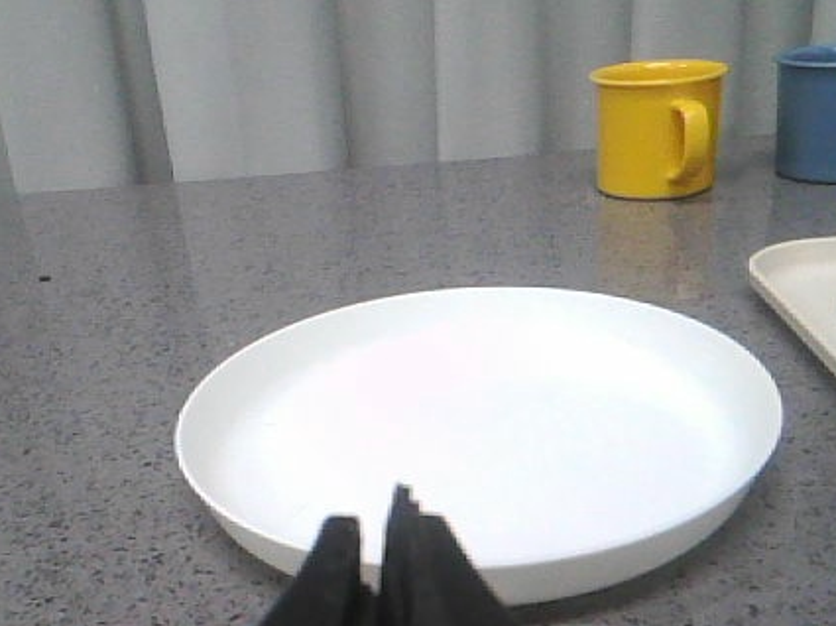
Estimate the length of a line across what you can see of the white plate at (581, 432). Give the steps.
Real span ≈ 16.9 cm
Edge pixels: (176, 445), (774, 445)
Span in the image = 774 - 176 = 598 px
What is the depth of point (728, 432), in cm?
29.3
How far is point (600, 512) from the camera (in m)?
0.268
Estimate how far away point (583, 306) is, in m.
0.371
